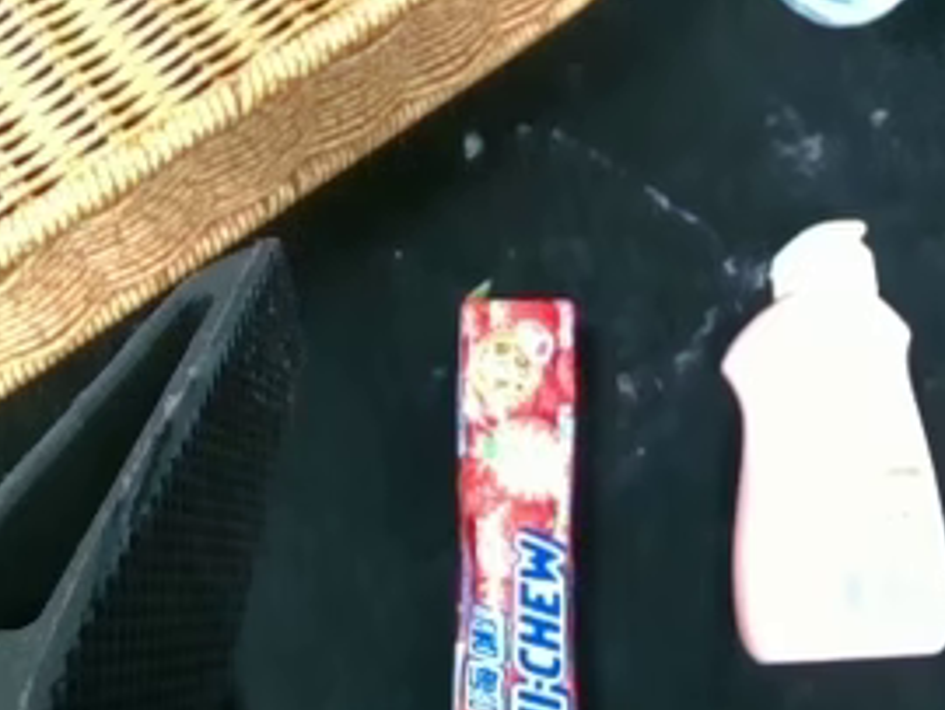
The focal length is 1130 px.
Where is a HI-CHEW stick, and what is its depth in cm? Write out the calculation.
Location: (516, 564)
Endpoints: (460, 566), (572, 566)
Span in the image = 572 - 460 = 112 px
Real span ~ 2.7 cm
Distance from the camera = focal length * real span / span in the image = 1130 * 2.7 / 112 = 27.2 cm
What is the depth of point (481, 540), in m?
0.28
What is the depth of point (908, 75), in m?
0.36
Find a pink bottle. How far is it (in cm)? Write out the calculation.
Location: (845, 463)
Endpoints: (824, 222), (847, 658)
Span in the image = sqrt((847 - 824)**2 + (658 - 222)**2) = 437 px
Real span ~ 11.5 cm
Distance from the camera = focal length * real span / span in the image = 1130 * 11.5 / 437 = 29.7 cm
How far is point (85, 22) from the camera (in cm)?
31.5
